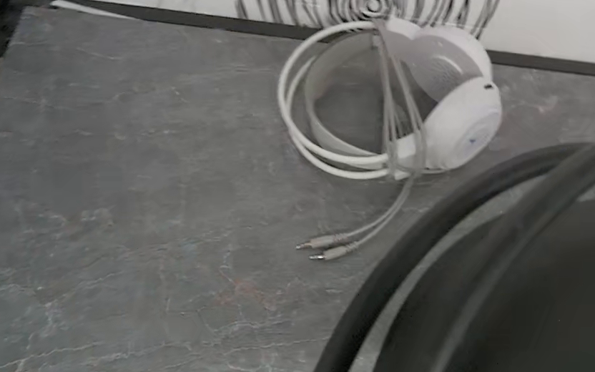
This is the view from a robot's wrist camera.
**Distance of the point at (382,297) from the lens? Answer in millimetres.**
95 mm

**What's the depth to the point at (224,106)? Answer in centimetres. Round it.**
53 cm

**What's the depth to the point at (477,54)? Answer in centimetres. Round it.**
46 cm

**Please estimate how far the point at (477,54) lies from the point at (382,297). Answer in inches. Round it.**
17 in

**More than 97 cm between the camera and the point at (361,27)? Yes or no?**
no

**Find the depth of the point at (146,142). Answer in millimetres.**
507 mm

